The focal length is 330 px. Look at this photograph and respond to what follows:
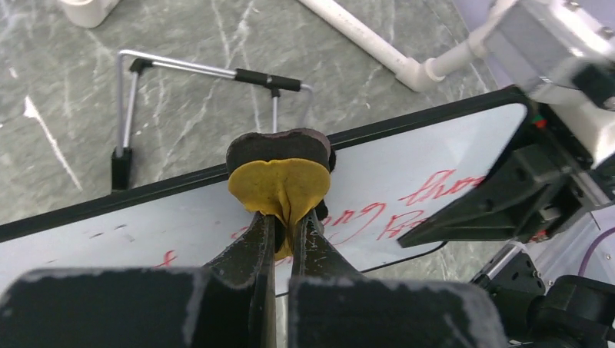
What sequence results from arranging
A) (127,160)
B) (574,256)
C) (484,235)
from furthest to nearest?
(574,256) → (127,160) → (484,235)

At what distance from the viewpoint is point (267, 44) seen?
406 mm

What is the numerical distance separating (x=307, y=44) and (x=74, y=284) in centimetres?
43.4

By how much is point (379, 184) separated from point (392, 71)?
13.28 inches

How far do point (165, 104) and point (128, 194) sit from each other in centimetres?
23.6

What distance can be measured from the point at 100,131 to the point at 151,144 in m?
0.048

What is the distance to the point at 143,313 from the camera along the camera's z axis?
0.103ft

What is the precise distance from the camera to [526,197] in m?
0.176

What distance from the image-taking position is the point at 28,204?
0.950 ft

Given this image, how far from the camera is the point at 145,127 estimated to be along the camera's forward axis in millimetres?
337

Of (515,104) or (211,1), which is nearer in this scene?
(515,104)

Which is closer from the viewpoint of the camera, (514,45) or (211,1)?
(514,45)

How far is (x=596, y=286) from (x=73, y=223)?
46.5cm

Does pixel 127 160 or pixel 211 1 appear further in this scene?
pixel 211 1

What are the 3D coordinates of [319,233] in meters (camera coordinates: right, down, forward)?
(0.004, 0.019, 0.106)

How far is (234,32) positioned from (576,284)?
0.480 metres

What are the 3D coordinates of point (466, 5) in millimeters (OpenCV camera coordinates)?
(273, -289, 563)

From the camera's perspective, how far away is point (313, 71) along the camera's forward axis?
42.4 centimetres

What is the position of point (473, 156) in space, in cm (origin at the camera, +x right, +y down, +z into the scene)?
(8.7, -0.9, 17.4)

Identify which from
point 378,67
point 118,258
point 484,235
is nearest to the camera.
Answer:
point 118,258

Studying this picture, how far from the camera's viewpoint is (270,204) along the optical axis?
0.395ft

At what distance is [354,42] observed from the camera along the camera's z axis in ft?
1.498

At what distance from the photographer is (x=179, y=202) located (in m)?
0.148
